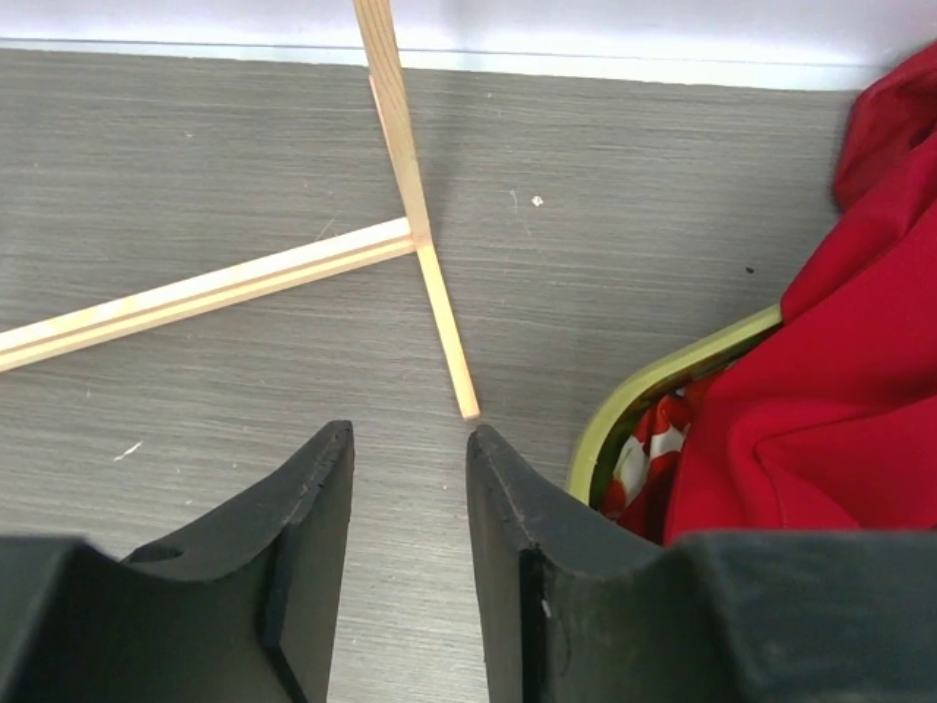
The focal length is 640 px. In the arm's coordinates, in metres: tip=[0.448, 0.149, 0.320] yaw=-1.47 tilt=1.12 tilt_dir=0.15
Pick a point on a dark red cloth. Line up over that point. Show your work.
Dark red cloth: pixel (871, 421)
Where the gripper would land: (455, 491)
Gap right in the image ≈ 0.167 m
Gap up in the image ≈ 0.017 m
Image right, in the arm's axes = (cos(yaw), sin(yaw)) = (cos(-1.47), sin(-1.47)) = (0.101, -0.995)
Image up, in the arm's axes = (-sin(yaw), cos(yaw)) = (0.995, 0.101)
Move = gap right × image right + gap up × image up = 0.167 × (0.101, -0.995) + 0.017 × (0.995, 0.101) = (0.034, -0.164) m
Goal = tip + move = (0.448, 0.149) + (0.034, -0.164) = (0.482, -0.015) m
Distance to move = √(0.034² + (-0.164)²) = 0.167 m
Lined up before the move (within 0.02 m)? 0.167 ≥ 0.02, so no
